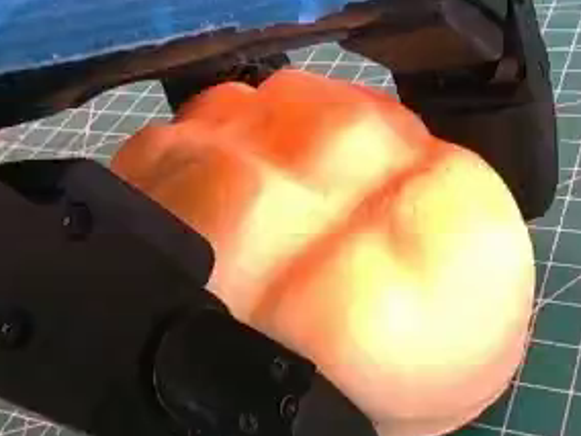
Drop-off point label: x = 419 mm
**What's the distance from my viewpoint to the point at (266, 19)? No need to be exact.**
8 cm

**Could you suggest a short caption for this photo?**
Bread-like object between black gripper parts

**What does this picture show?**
A rounded, bread-like object in pale cream and orange sits among black gripper parts above a green mat with a white grid.

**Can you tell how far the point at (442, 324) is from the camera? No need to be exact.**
12 cm

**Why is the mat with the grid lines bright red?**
The mat isn't red; it's green with white grid lines.

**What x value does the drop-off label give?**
419 mm

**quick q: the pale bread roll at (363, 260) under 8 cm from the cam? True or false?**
False

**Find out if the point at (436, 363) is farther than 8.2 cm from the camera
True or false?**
True

